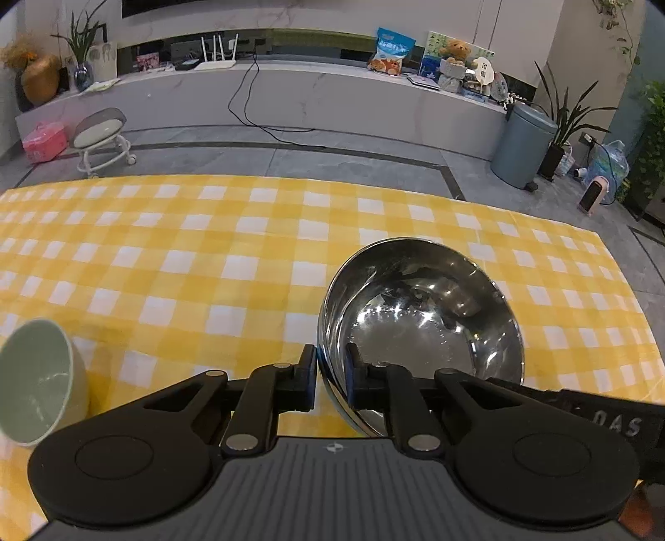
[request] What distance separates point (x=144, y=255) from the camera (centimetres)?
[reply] 26.5 cm
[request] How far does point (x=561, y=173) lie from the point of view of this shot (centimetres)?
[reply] 153.9 cm
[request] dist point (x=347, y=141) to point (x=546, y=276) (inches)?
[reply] 47.6 in
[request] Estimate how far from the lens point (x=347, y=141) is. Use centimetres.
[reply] 133.5 cm
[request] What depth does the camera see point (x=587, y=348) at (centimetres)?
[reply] 25.2 cm
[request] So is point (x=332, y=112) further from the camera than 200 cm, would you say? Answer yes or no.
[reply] No
